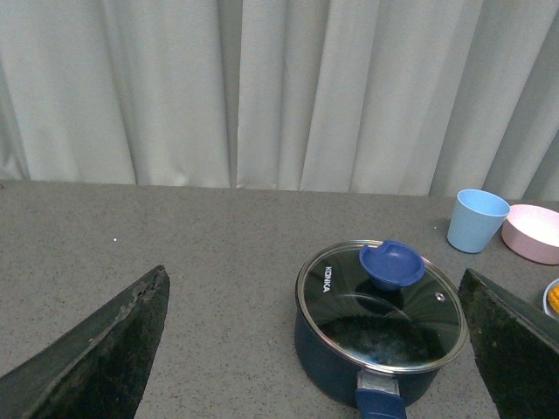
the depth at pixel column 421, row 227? Around 623 mm
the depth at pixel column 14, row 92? Around 570 mm
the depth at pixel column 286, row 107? Around 612 mm
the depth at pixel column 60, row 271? Around 471 mm
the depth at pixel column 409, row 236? Around 598 mm
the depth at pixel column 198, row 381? Around 355 mm
